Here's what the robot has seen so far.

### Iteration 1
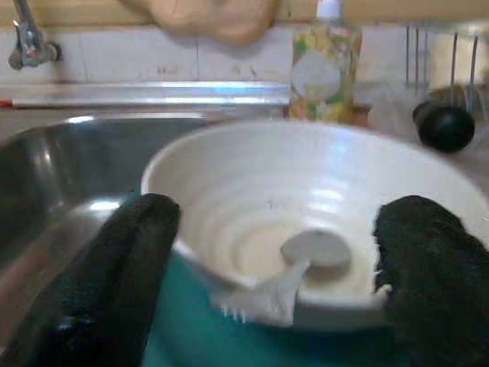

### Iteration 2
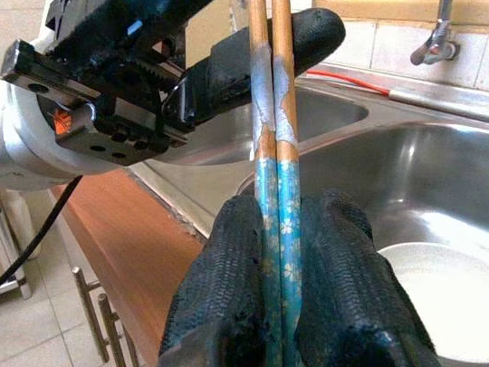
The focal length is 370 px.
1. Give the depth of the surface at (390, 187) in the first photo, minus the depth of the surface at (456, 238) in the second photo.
-0.277 m
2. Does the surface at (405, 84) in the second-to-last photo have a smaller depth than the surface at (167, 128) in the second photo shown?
No
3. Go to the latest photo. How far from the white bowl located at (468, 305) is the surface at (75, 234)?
0.402 m
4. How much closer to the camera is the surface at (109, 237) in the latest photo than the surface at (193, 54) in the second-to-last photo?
0.278 m
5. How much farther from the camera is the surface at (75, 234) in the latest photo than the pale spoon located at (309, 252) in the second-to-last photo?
0.115 m
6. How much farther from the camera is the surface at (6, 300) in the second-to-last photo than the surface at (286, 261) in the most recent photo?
0.340 m
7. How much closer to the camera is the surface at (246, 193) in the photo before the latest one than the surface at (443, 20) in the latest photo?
0.265 m
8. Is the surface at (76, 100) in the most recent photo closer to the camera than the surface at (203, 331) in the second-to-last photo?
Yes
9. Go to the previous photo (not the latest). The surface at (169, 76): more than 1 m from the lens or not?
No
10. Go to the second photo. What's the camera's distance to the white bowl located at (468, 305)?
0.385 m
